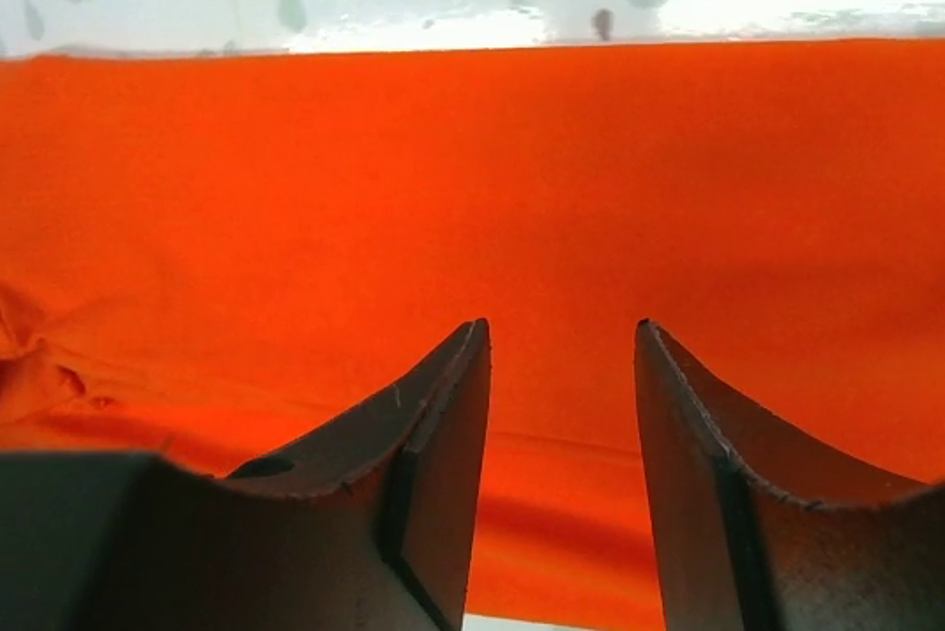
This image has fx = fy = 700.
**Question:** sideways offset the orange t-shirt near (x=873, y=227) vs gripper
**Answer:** 8.4 centimeters right.

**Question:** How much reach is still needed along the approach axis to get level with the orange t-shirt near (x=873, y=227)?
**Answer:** About 4.4 centimeters.

